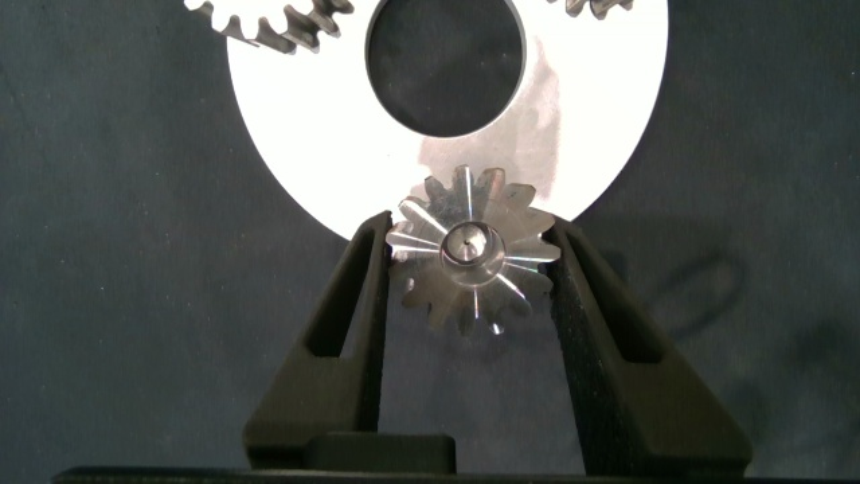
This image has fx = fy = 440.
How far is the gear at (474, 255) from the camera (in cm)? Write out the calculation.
Real size ≈ 4.2 cm
Endpoints: (457, 166), (489, 327)
Size in the image = √((489 − 457)² + (327 − 166)²) = 164 px
Distance = focal length × real size ÷ size in the image = 440 × 4.2 ÷ 164 = 11.3 cm
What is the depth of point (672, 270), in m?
0.163
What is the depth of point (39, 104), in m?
0.146
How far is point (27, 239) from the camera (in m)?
0.160
